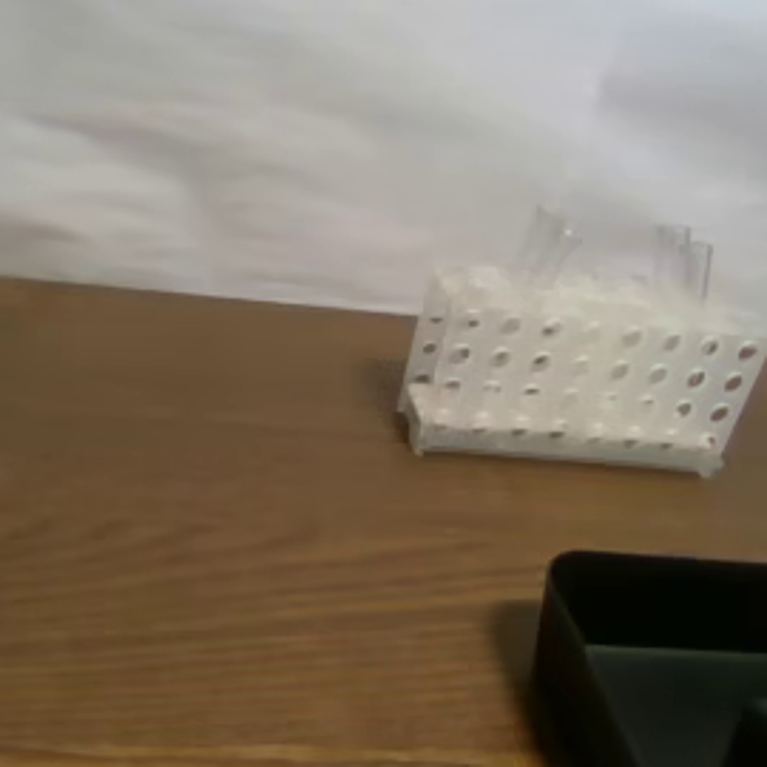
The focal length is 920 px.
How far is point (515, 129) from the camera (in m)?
0.601
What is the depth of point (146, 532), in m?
0.410
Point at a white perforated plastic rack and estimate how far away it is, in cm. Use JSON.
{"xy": [575, 370], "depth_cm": 47.9}
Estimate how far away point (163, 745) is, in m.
0.313
